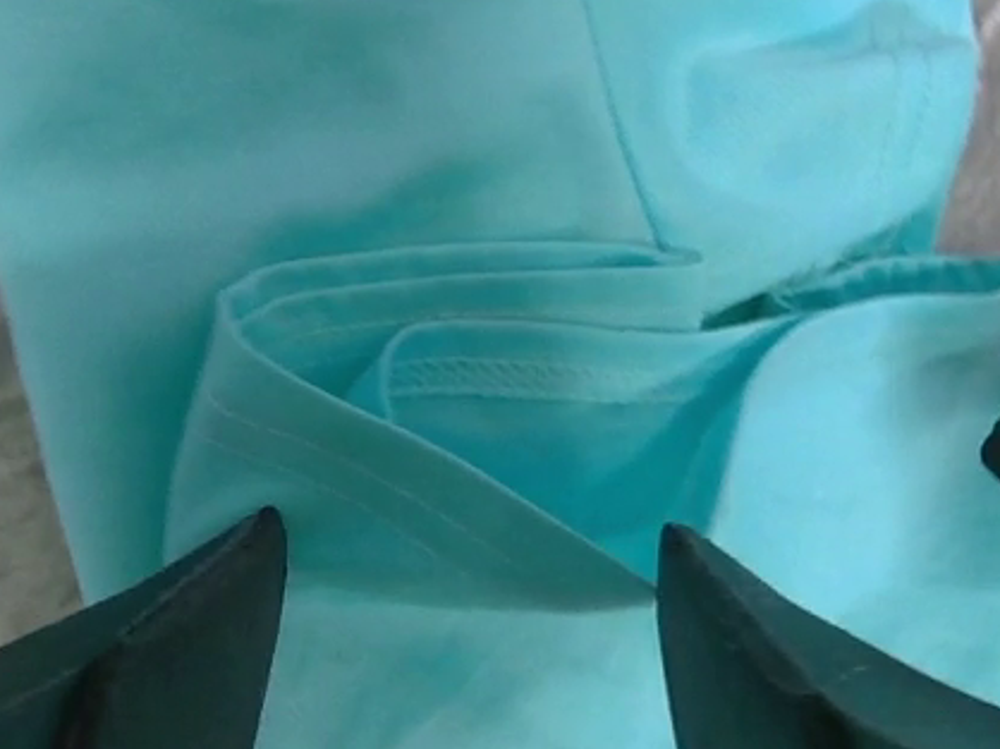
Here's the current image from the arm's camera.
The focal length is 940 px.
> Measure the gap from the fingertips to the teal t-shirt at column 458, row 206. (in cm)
6.1 centimetres
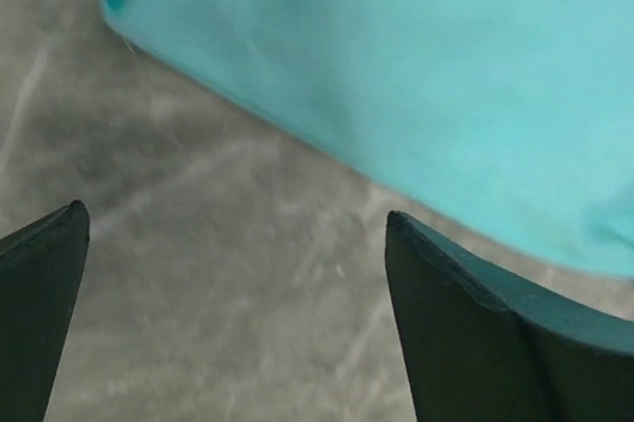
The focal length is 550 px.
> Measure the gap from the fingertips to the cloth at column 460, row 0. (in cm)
14.6 centimetres
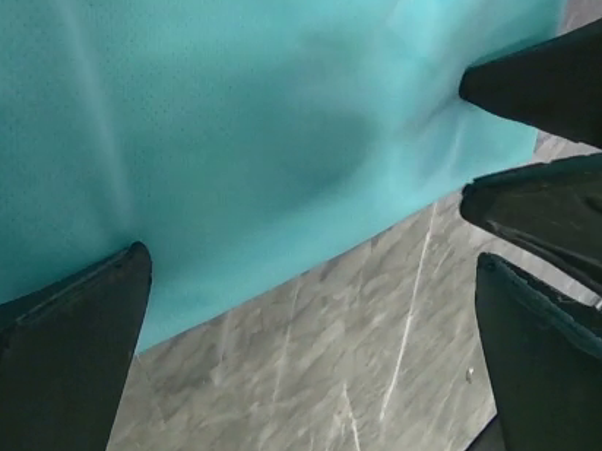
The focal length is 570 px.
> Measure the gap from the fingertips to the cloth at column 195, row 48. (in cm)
6.1 centimetres
